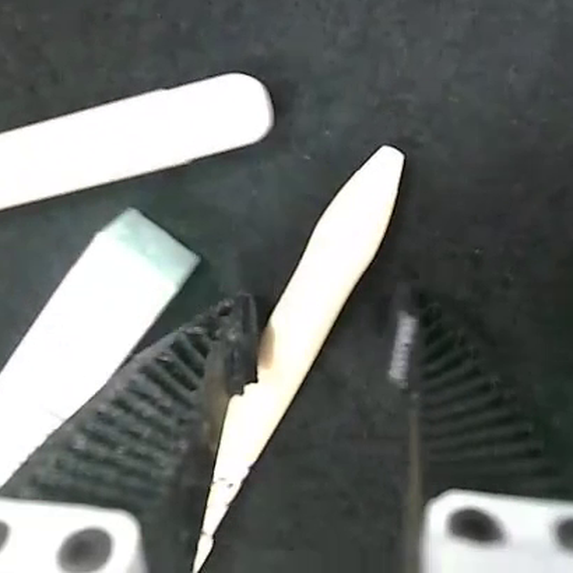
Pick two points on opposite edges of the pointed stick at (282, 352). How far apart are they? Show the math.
Physical span ≈ 1.1 cm
Opposite edges: (262, 342), (311, 366)
Apparent span = √((311 − 262)² + (366 − 342)²) = 55 px
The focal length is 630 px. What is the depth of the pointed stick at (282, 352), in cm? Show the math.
Depth = focal length × physical span ÷ apparent span = 630 × 1.1 ÷ 55 = 12.6 cm
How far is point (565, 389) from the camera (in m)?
0.131
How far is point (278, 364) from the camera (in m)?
0.132
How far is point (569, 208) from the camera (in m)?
0.116
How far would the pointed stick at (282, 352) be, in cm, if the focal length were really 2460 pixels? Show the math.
Depth = focal length × physical span ÷ apparent span = 2460 × 1.1 ÷ 55 = 49.2 cm
